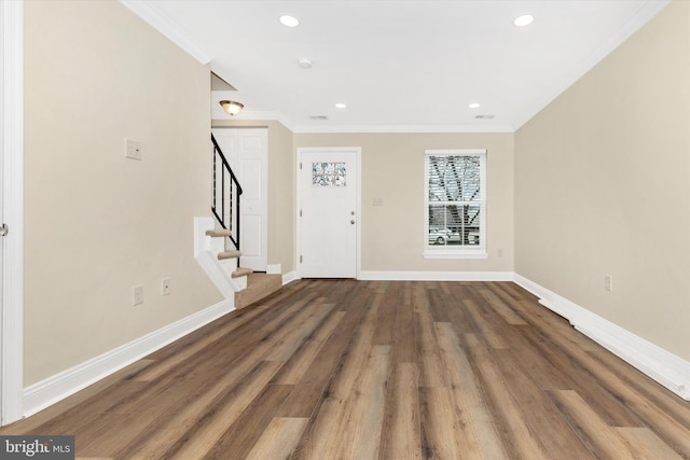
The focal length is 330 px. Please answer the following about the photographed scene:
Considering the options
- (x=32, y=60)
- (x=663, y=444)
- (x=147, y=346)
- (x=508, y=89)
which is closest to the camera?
(x=663, y=444)

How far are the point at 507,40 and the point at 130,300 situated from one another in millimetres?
3496

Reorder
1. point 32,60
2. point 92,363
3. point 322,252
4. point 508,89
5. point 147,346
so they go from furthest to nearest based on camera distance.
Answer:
point 322,252
point 508,89
point 147,346
point 92,363
point 32,60

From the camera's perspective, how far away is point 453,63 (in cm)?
312

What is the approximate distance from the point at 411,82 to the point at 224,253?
266 cm

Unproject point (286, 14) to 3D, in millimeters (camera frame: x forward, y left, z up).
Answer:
(2422, 432, 1585)

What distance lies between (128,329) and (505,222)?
5041mm

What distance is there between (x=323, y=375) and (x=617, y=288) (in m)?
2.41

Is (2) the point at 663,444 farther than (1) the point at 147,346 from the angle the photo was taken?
No

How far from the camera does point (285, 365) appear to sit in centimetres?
212

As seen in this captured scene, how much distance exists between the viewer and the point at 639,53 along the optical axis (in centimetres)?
235

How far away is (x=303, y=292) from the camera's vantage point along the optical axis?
4391 mm

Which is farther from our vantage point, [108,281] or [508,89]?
[508,89]

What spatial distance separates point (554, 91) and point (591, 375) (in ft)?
10.1

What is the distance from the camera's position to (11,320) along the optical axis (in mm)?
1522

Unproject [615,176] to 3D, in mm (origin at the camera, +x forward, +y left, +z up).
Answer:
(2643, -2167, 432)

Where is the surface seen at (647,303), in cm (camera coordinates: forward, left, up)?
(228, -209, -51)

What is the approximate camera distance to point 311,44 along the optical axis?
111 inches

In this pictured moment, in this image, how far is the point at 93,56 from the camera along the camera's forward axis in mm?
1953

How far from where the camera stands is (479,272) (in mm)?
5242

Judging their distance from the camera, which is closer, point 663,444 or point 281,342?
point 663,444

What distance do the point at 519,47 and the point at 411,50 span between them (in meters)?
0.93

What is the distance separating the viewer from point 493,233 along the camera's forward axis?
5.23m
